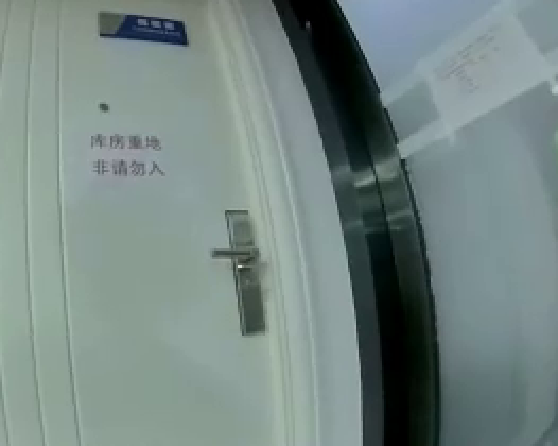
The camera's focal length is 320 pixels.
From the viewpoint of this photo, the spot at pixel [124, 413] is 56.0 centimeters away.
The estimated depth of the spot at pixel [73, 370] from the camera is 52.4 centimeters.
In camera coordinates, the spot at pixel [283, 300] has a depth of 85.5 centimeters.
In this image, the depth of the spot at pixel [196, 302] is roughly 74.6 centimeters.
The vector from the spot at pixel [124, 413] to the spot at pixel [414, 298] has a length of 87.6 centimeters.
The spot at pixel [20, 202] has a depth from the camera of 56.7 centimeters.
